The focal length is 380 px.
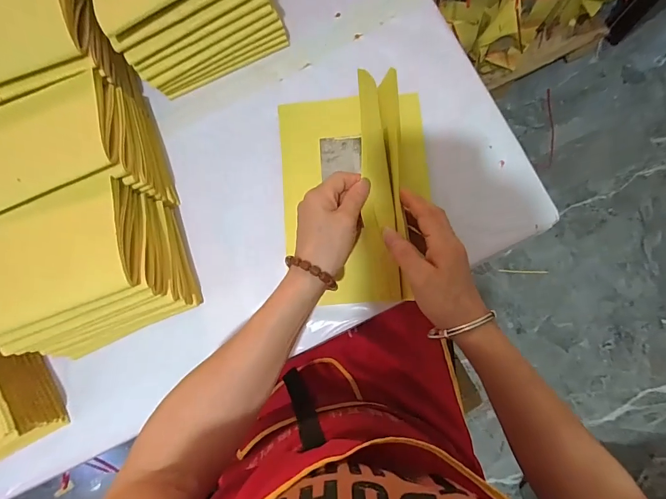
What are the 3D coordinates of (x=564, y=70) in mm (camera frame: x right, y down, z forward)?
(833, -647, 1337)

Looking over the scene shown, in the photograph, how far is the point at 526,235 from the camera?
1.370ft

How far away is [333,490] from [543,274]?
1.26 meters

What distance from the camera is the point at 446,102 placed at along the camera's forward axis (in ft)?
1.42

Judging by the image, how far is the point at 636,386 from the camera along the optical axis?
3.960 feet

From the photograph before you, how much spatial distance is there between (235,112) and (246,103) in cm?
1.7

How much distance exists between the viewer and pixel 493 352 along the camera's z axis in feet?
0.95

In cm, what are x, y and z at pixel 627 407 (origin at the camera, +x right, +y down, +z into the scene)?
(96.6, 52.0, 120.6)

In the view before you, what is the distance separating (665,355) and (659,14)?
1135 millimetres

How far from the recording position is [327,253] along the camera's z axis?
32.2 cm

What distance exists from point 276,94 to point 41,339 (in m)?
0.36

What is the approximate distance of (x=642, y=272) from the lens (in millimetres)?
1232

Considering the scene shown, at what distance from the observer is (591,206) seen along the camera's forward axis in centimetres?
126.0

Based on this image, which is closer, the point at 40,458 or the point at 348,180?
the point at 348,180

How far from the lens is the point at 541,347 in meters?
1.18

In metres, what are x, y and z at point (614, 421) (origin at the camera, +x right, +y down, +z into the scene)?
(0.918, 0.561, 1.202)

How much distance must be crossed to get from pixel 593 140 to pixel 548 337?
670 mm

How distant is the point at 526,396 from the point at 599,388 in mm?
1230

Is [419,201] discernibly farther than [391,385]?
No

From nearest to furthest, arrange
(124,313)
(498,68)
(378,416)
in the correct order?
(124,313) → (378,416) → (498,68)

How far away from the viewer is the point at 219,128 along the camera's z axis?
45.8 cm

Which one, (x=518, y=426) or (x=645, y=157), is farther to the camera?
(x=645, y=157)

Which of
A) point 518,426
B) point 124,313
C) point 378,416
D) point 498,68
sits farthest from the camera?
point 498,68
